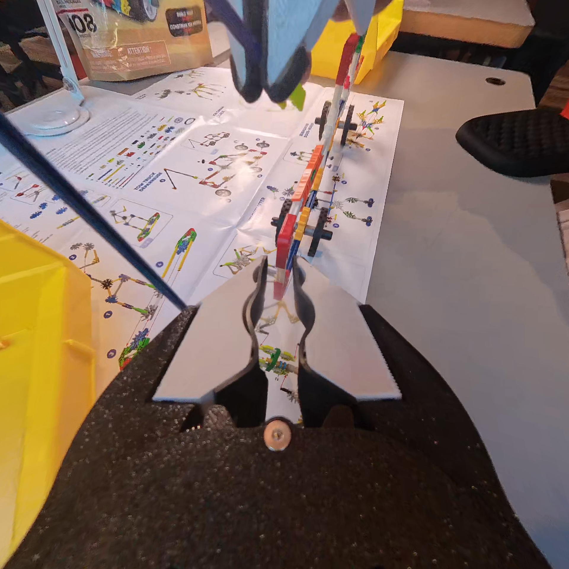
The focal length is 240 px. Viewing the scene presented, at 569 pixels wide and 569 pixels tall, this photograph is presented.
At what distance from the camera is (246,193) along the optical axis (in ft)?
0.923

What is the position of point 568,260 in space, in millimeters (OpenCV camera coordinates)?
(287, -25, 241)

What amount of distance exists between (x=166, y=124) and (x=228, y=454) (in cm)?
44.3

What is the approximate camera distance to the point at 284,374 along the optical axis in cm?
17.6

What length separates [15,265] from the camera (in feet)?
0.496

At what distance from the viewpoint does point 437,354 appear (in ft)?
0.610

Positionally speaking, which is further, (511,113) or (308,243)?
(511,113)

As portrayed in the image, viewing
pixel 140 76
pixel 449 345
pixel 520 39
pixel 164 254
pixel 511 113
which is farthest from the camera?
pixel 520 39

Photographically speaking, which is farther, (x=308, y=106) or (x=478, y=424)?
(x=308, y=106)

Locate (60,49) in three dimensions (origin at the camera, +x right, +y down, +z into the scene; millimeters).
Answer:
(-314, -328, 334)

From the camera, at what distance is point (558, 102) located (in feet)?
6.581

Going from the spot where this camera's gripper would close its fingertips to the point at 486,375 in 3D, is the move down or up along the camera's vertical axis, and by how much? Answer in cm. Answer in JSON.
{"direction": "down", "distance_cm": 8.2}

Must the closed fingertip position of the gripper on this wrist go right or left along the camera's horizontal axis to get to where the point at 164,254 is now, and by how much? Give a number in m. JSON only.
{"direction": "left", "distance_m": 0.116}

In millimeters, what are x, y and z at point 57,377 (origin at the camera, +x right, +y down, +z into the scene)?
(-118, 48, 124)

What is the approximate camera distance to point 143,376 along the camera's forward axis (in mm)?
69

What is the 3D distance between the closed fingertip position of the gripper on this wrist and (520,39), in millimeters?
725

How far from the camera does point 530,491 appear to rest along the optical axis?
14.3 cm

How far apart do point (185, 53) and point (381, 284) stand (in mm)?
561

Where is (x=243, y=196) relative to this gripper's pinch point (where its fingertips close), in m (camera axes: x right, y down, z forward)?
(-0.048, -0.089, 0.127)

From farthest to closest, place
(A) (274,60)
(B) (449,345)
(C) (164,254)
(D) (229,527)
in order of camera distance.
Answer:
(C) (164,254), (B) (449,345), (A) (274,60), (D) (229,527)

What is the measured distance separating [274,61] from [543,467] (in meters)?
0.256

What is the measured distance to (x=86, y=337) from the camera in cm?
15.5

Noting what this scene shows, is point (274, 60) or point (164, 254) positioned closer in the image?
point (274, 60)

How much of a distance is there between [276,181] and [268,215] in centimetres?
6.1

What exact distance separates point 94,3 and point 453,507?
0.654 m

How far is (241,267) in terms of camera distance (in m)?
0.225

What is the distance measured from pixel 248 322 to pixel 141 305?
0.155 metres
